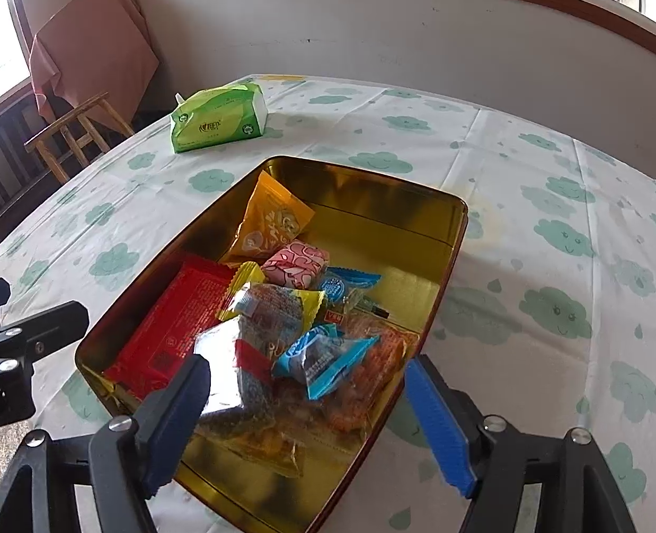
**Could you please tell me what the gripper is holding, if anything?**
Nothing; its jaws are open

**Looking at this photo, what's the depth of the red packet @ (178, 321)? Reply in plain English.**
The red packet @ (178, 321) sits about 190 millimetres away.

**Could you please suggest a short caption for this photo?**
Packaged snacks on a covered table

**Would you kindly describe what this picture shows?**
A gold-coloured tray of assorted wrapped snacks sits on a table with a cloud-patterned cloth, with a green tissue pack behind it and black gripper parts in the foreground.

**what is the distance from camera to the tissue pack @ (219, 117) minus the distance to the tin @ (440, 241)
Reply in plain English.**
139 millimetres.

